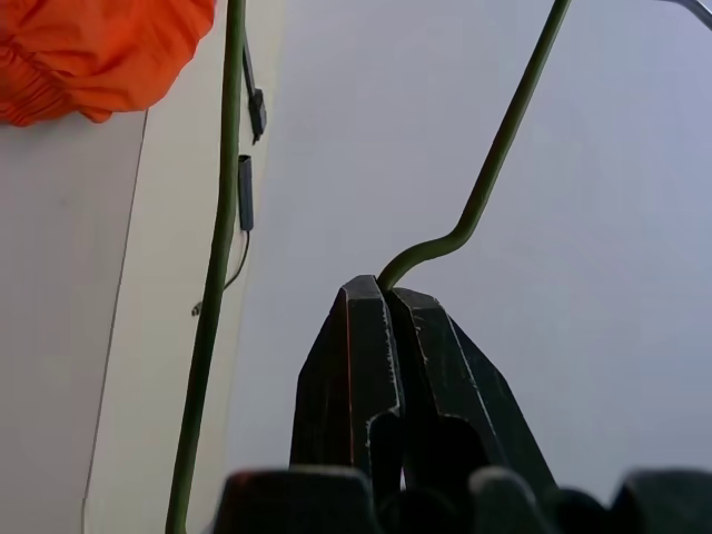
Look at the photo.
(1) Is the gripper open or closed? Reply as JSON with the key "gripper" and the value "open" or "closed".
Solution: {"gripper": "closed"}
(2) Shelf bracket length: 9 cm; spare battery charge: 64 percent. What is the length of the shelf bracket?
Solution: The shelf bracket is 9 cm long.
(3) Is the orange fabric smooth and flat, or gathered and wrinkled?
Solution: The orange fabric is gathered and wrinkled.
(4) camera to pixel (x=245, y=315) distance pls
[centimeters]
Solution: about 62.9 cm
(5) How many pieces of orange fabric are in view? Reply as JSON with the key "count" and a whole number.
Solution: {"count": 1}
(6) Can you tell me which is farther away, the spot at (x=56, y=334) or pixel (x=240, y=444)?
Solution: pixel (x=240, y=444)
